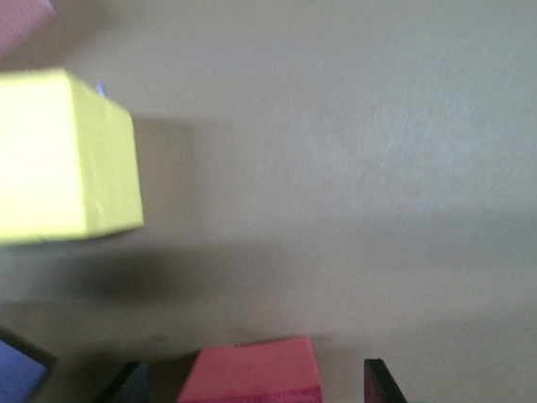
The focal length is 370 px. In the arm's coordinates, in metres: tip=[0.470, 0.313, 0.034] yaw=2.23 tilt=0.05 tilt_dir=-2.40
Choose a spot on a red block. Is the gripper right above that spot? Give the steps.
Red block: pixel (250, 396)
Where the gripper would land: (256, 364)
Error right in the picture ≈ -0.001 m
Error up in the picture ≈ -0.005 m
Picture right, in the arm's axes = (cos(yaw), sin(yaw)) = (cos(2.23), sin(2.23)) = (-0.612, 0.790)
Picture up, in the arm's axes = (-sin(yaw), cos(yaw)) = (-0.790, -0.612)
Move = error right · picture right + error up · picture up = -0.001 · (-0.612, 0.790) + (-0.005) · (-0.790, -0.612) = (0.005, 0.002) m
Target = tip + move = (0.470, 0.313) + (0.005, 0.002) = (0.475, 0.315) m
Distance to move = √(0.005² + 0.002²) = 0.005 m
Lined up (within 0.02 m)? 0.005 < 0.02, so yes
